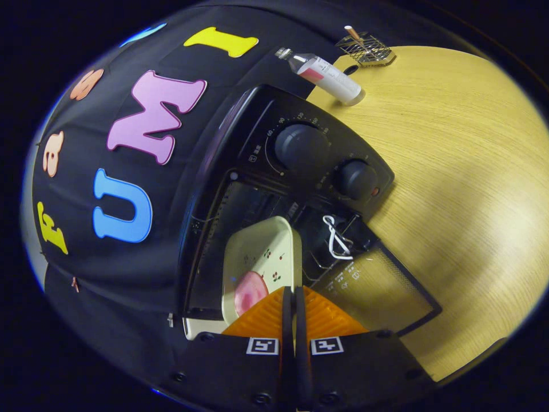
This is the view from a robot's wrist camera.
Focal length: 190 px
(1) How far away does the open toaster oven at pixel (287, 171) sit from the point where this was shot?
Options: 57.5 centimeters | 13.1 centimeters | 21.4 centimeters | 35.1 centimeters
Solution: 13.1 centimeters
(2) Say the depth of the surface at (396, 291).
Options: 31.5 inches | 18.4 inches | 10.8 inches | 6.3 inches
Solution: 6.3 inches
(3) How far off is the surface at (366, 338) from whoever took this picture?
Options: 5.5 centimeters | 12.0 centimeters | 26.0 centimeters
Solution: 5.5 centimeters
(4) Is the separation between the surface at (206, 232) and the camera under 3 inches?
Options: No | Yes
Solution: No
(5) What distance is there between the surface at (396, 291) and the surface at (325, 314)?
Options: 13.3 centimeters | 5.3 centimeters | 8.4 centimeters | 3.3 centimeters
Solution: 13.3 centimeters
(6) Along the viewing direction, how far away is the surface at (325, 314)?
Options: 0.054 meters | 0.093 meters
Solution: 0.093 meters
